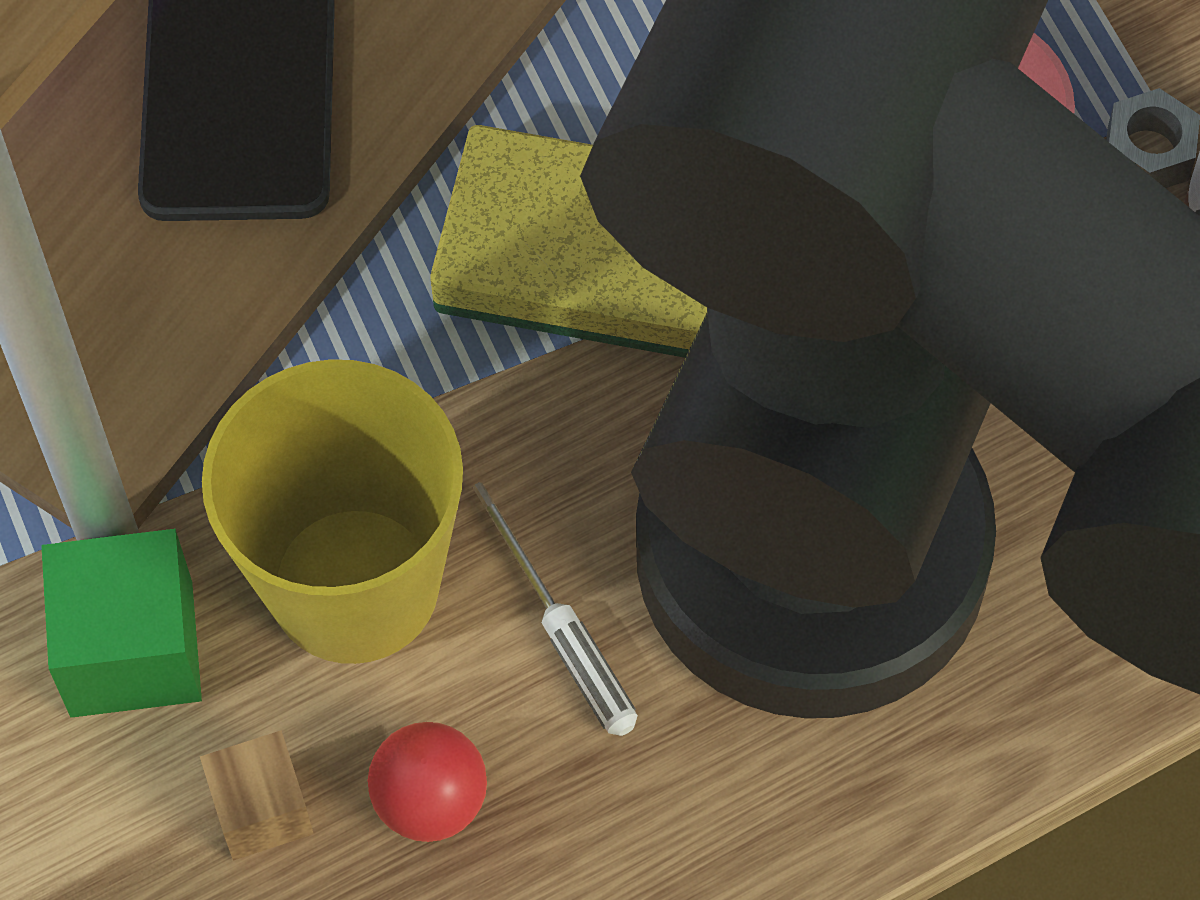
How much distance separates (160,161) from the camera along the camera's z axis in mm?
1158

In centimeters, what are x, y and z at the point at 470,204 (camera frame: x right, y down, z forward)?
(-4.7, -8.9, 114.4)

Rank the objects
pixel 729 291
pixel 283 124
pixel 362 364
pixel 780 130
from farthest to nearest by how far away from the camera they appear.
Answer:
1. pixel 283 124
2. pixel 362 364
3. pixel 729 291
4. pixel 780 130

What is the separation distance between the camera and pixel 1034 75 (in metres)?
1.177

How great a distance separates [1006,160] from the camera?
2.632ft

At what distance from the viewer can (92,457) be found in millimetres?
1021

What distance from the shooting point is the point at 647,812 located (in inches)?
42.10

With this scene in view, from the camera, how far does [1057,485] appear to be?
3.678 ft

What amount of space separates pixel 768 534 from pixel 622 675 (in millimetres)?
132

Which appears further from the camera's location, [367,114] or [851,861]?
[367,114]

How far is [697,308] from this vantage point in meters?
1.125

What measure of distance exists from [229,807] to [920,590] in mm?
243

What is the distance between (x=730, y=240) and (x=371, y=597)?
243 mm

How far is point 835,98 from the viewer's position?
30.96 inches

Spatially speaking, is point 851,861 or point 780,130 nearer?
point 780,130

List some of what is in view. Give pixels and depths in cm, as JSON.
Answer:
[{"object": "sponge", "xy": [547, 251], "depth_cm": 113.5}, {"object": "ball", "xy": [427, 781], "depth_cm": 103.4}]

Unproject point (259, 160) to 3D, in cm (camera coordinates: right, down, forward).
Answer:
(-12.5, -10.6, 115.8)

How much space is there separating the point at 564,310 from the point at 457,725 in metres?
0.156
